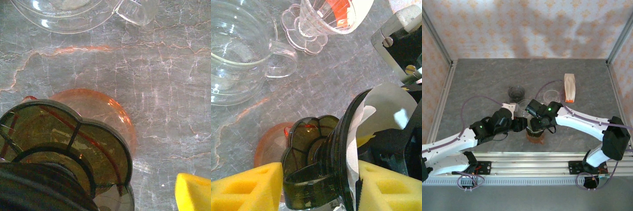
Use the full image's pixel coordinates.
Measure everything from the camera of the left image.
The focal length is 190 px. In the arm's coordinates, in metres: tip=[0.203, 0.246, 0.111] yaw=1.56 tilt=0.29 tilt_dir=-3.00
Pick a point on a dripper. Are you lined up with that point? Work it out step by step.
Dripper: pixel (56, 142)
Going straight down, the gripper lands at: (115, 177)
Gap right in the picture: about -0.030 m
Gap up in the picture: about 0.020 m
Picture right, in the arm's axes = (cos(yaw), sin(yaw)) = (cos(1.56), sin(1.56)) = (0.011, 1.000)
Picture up, in the arm's axes = (-sin(yaw), cos(yaw)) = (-1.000, 0.011)
Move = gap right * picture right + gap up * picture up = -0.030 * (0.011, 1.000) + 0.020 * (-1.000, 0.011) = (-0.020, -0.030) m
Target = tip + move = (0.203, 0.246) + (-0.020, -0.030) = (0.183, 0.216) m
Distance to move = sqrt((-0.020)^2 + (-0.030)^2) = 0.036 m
Lined up (within 0.02 m)? 0.036 >= 0.02, so no
